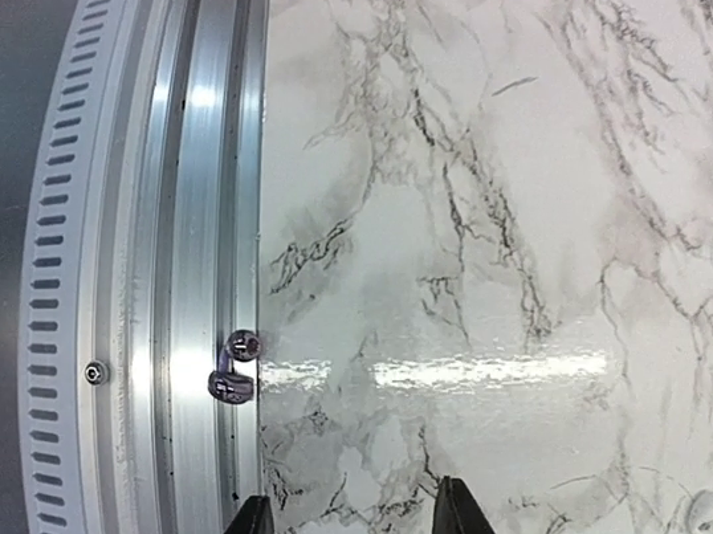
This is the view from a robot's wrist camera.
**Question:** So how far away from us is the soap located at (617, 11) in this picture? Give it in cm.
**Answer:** I don't see the soap anywhere in the frame.

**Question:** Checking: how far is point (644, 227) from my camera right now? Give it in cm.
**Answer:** 19.3cm or so.

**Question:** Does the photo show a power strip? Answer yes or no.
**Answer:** No

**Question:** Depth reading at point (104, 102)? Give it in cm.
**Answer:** Roughly 20.3cm from the viewpoint.

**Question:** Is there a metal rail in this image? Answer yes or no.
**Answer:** Yes

